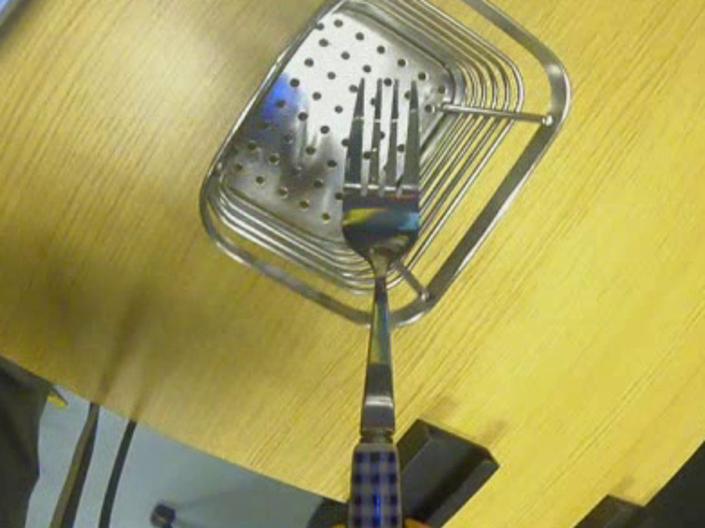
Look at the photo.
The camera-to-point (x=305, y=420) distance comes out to 11.7 inches.
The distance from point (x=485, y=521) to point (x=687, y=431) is 6.4 inches.
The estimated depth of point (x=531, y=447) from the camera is 12.7 inches.
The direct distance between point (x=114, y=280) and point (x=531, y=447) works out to 10.1 inches.
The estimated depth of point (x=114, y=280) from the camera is 10.1 inches.
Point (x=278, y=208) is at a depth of 9.9 inches.
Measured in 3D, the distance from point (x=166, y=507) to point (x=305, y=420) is 37.7 inches.
